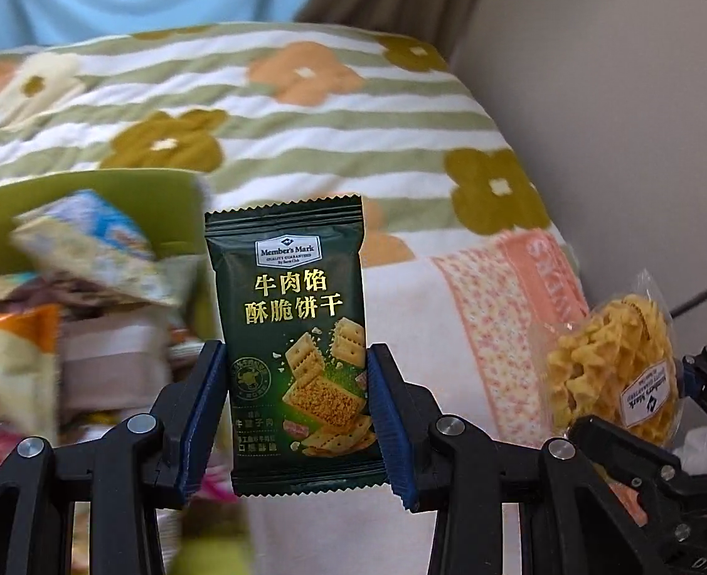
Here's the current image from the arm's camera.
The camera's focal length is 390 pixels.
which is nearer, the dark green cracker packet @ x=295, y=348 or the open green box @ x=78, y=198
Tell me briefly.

Going with the dark green cracker packet.

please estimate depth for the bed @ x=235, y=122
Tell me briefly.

718 mm from the camera.

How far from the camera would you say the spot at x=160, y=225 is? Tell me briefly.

Maybe 297 mm.

